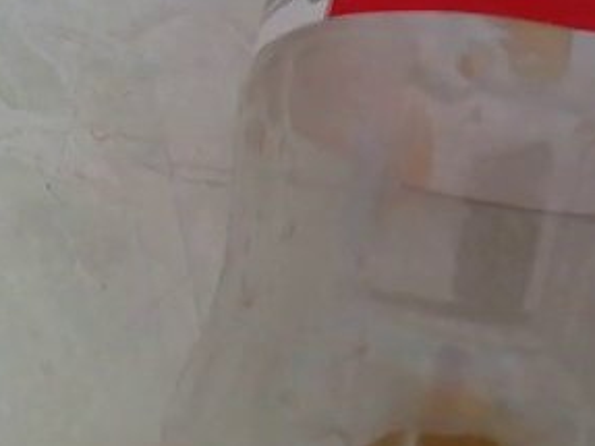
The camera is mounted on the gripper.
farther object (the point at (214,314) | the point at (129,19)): point at (129,19)
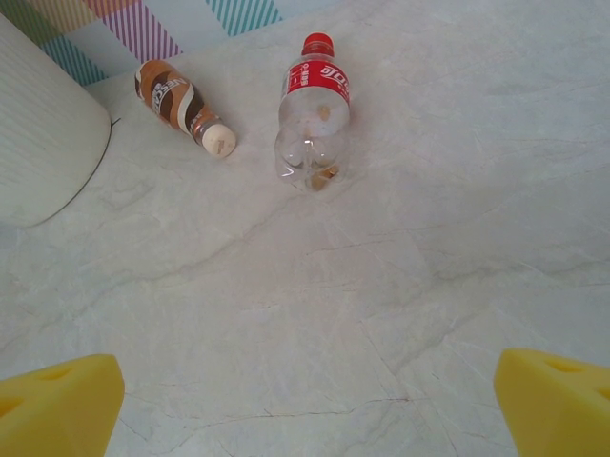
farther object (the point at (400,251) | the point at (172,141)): point at (172,141)
